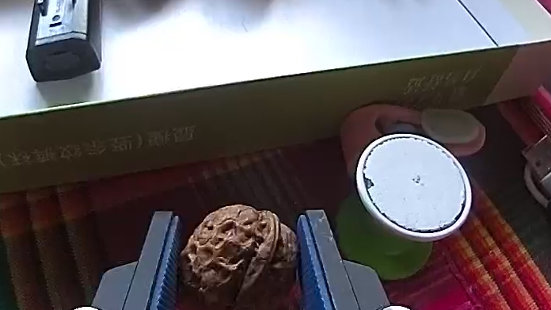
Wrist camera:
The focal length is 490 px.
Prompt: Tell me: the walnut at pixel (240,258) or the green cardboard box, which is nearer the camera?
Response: The walnut.

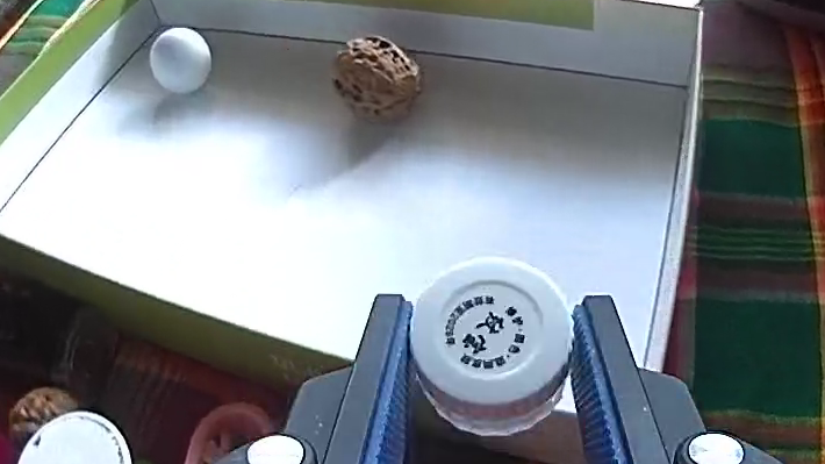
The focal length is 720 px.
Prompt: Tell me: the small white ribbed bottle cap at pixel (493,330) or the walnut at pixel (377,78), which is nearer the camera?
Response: The small white ribbed bottle cap.

